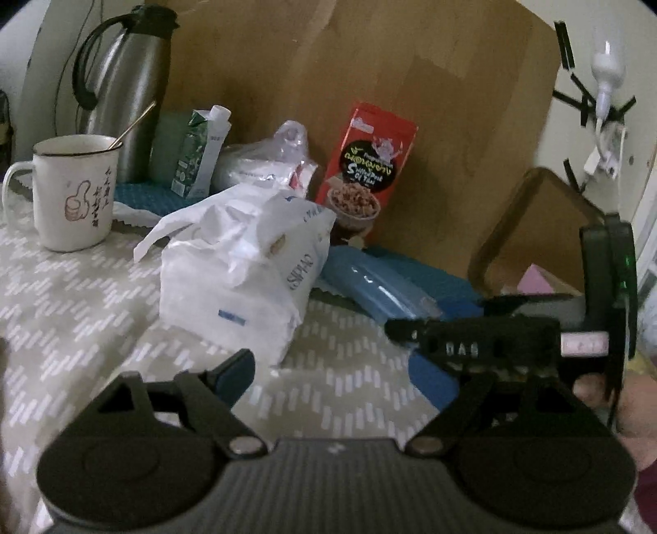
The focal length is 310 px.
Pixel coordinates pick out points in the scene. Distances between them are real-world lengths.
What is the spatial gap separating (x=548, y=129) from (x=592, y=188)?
0.581 feet

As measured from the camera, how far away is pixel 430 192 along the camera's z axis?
0.466m

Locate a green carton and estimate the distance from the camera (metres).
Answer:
[196, 151], 0.331 metres

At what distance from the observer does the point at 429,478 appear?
47 mm

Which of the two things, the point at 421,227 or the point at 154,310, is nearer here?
the point at 154,310

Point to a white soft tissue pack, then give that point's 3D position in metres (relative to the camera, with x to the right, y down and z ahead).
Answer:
[242,270], at (-0.047, -0.006, 0.148)

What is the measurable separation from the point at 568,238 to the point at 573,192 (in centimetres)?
9.1

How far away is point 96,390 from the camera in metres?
0.107

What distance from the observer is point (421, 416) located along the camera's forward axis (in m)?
0.179

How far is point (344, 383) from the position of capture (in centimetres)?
18.4

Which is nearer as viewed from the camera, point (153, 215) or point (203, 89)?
point (153, 215)

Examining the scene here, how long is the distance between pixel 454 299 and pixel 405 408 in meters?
0.231

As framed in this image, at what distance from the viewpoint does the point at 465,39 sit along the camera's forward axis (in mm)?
335

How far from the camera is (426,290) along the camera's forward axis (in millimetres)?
362

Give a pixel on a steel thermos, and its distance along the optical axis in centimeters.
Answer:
(122,91), 25.9 centimeters

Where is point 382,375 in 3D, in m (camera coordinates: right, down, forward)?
(0.032, 0.064, 0.203)

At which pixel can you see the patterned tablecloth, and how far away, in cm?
[82,313], 13.8 cm

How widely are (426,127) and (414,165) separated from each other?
0.065m

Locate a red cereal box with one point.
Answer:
(365, 171)

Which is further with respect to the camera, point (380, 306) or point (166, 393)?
point (380, 306)

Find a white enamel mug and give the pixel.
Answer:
(70, 194)

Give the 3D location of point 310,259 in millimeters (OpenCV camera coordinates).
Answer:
(-17, -15, 201)

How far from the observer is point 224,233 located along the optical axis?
0.152 metres
